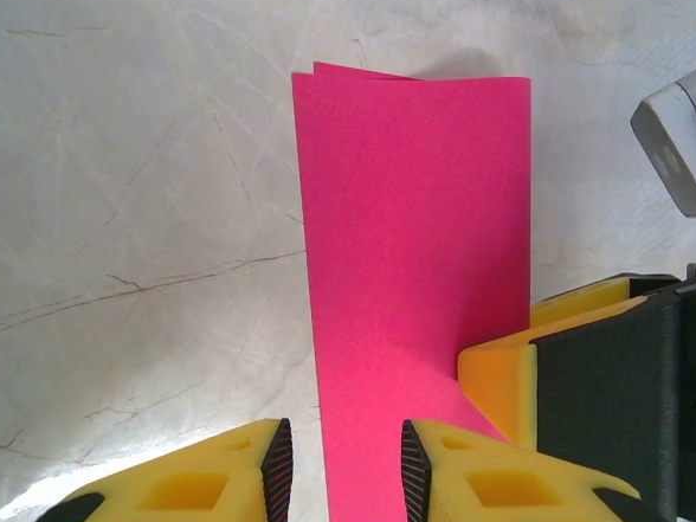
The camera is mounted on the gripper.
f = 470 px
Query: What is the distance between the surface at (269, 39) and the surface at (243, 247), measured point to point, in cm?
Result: Somewhere around 5.3 cm.
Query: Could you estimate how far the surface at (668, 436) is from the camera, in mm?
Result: Roughly 121 mm from the viewpoint.
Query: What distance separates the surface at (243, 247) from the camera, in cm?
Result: The surface at (243, 247) sits about 11.9 cm away.
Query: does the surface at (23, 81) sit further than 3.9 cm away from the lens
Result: yes
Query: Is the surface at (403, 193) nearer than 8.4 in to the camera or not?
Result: yes
